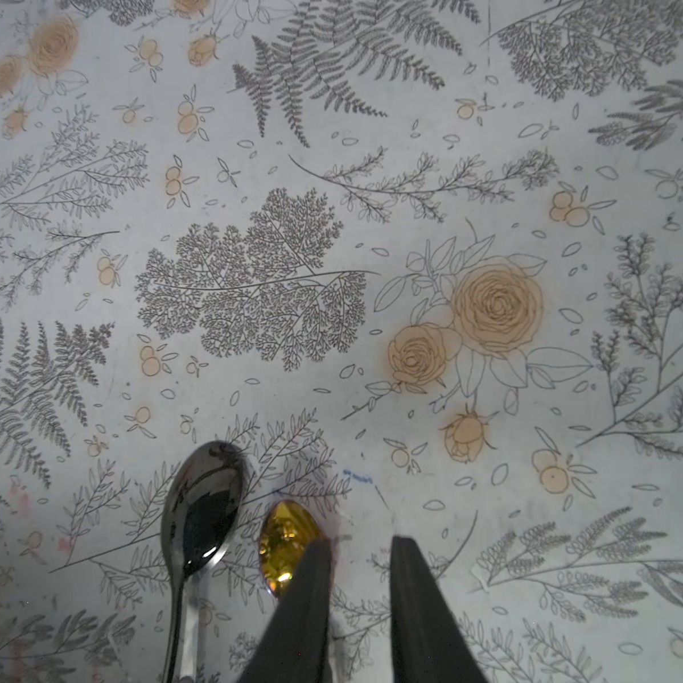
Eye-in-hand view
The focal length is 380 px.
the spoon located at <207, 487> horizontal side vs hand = Left
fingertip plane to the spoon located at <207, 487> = 7 centimetres
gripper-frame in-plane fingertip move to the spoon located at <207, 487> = Left: 7 centimetres, down: 5 centimetres
